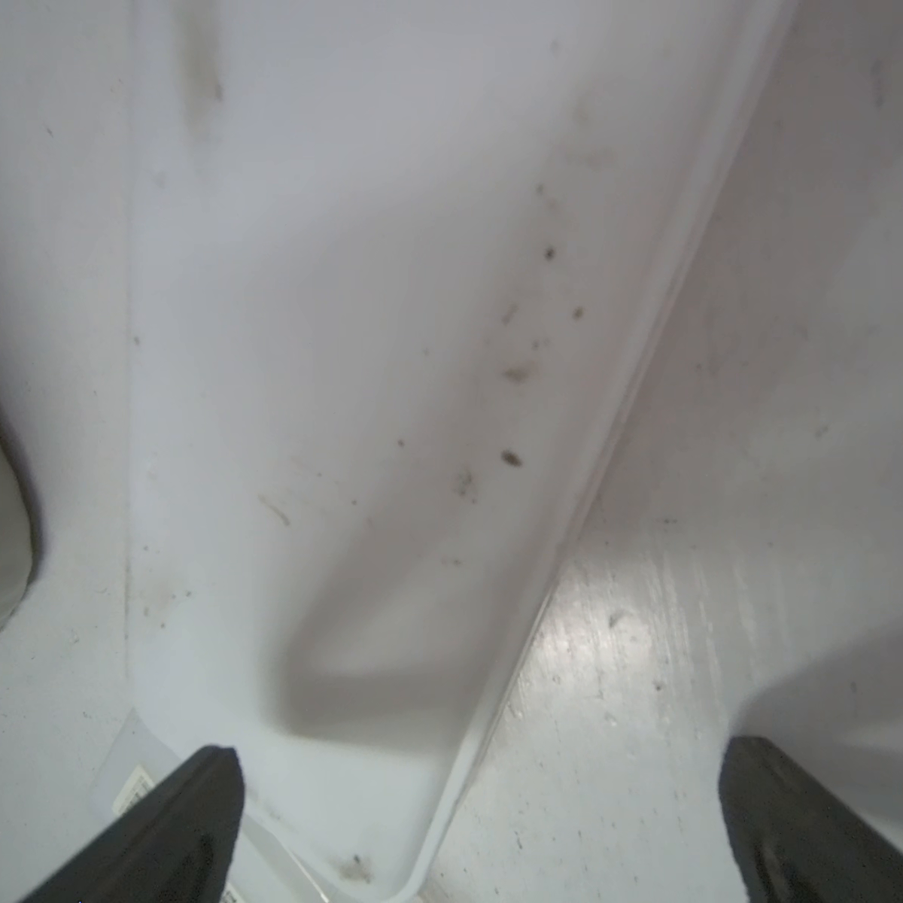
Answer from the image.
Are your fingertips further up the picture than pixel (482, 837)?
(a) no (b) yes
(b)
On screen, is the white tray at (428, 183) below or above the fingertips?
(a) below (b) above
(b)
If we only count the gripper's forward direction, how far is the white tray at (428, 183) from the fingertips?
2.1 cm
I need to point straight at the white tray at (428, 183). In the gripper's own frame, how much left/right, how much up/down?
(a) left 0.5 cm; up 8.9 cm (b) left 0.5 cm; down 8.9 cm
(a)
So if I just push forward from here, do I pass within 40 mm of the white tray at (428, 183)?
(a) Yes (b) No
(b)
